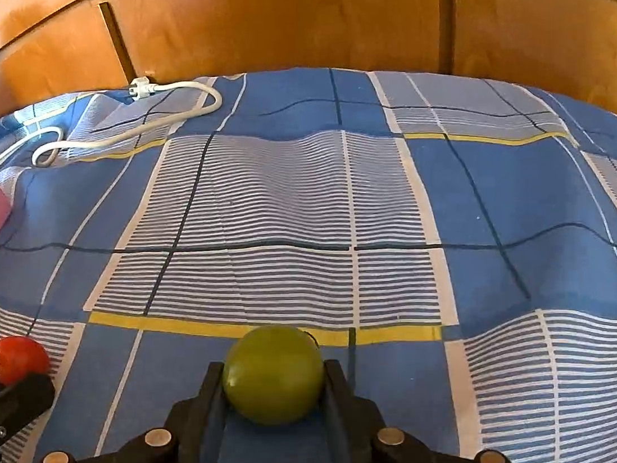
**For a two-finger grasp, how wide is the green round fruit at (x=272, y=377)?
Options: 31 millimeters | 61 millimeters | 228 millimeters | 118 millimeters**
31 millimeters

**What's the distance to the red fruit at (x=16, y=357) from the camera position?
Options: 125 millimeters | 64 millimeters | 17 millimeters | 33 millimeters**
125 millimeters

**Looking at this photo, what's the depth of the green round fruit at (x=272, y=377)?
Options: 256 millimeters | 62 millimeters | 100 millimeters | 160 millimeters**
100 millimeters

